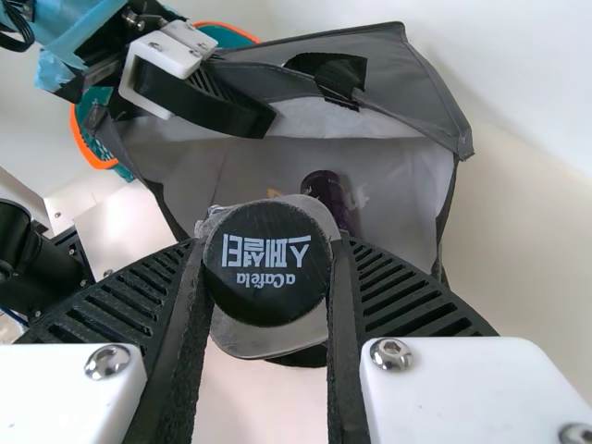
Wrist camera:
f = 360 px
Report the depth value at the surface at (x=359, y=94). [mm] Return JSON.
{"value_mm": 237}
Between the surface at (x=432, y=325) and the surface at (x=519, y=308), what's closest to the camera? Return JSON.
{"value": "surface at (x=432, y=325)"}
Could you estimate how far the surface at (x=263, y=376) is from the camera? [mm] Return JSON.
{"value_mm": 401}
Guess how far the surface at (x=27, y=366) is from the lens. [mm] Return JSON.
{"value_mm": 60}
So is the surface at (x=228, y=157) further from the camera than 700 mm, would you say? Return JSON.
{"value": false}
